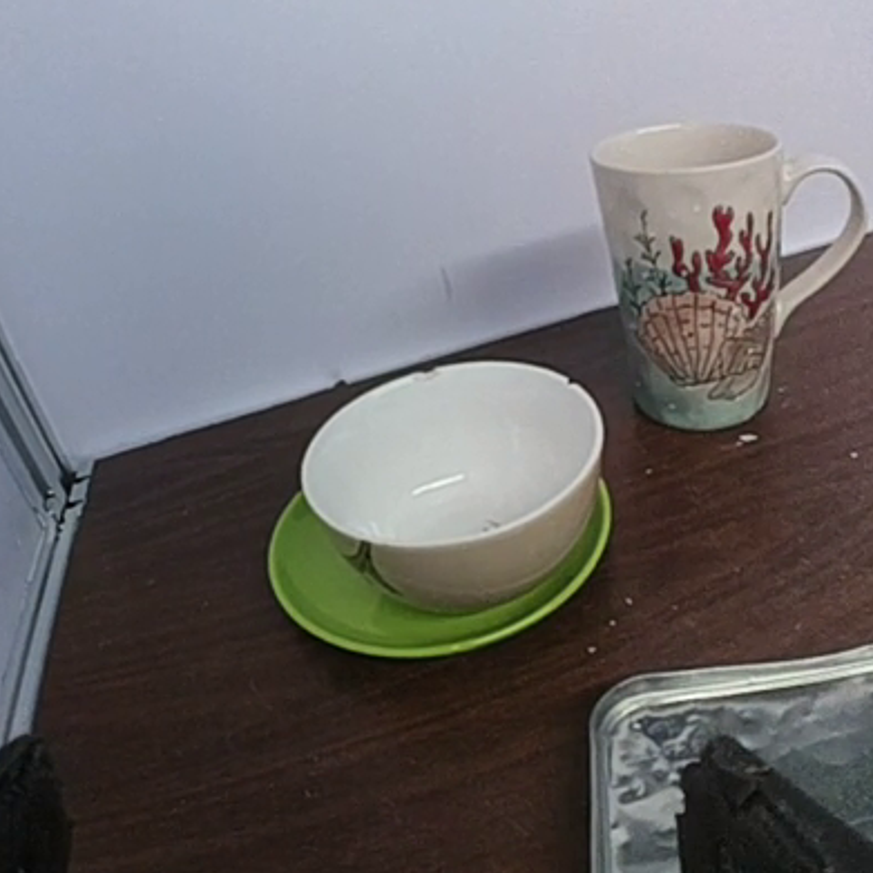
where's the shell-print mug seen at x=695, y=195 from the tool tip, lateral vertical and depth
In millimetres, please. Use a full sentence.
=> Move the gripper 136 mm right, 47 mm up and 237 mm forward.
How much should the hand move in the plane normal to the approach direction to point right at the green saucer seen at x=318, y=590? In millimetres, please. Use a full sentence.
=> It's 23 mm left and 114 mm down in the gripper's frame.
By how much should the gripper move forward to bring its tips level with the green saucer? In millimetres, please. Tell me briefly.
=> 187 mm along the approach axis.
